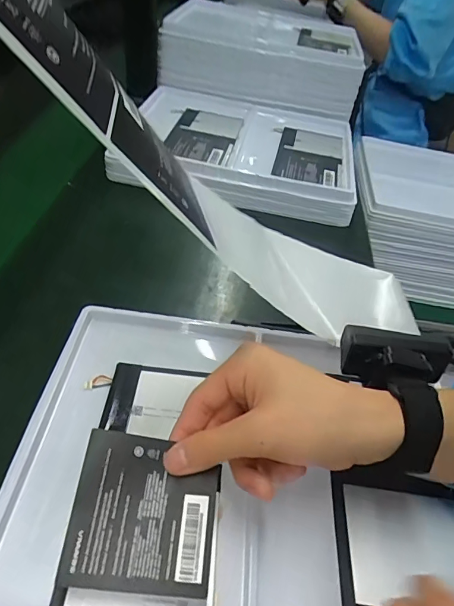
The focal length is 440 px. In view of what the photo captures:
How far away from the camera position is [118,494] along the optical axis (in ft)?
0.832

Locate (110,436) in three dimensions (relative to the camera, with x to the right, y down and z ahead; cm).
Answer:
(-7.0, 8.0, 26.2)

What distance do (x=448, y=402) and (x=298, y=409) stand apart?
4.19 inches

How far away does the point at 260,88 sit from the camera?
70.3 centimetres

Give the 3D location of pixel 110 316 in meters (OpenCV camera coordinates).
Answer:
(-0.104, 0.013, 0.393)

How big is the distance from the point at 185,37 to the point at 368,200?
0.387 meters

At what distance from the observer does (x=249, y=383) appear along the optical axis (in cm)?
26.9

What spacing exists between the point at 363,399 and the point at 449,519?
0.434ft

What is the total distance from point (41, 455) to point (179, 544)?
0.123 m

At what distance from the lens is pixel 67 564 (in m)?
0.233

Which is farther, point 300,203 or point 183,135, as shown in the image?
point 183,135

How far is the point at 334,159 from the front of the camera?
617 millimetres

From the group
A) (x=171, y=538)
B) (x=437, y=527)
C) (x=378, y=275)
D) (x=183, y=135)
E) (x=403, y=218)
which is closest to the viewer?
(x=171, y=538)

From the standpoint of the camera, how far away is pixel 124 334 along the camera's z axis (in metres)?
0.383

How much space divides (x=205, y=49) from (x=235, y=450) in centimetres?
65.0

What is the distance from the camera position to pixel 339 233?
57.5 centimetres

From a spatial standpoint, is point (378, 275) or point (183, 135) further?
point (183, 135)

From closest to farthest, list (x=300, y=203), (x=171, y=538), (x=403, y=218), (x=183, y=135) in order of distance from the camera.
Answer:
1. (x=171, y=538)
2. (x=300, y=203)
3. (x=183, y=135)
4. (x=403, y=218)

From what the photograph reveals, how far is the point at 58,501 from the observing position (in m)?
0.287

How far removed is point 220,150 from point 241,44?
0.740 feet

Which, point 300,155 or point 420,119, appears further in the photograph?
point 420,119

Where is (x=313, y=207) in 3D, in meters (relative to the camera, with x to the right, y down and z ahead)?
(0.109, -0.120, 0.552)

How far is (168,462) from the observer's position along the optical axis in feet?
0.861
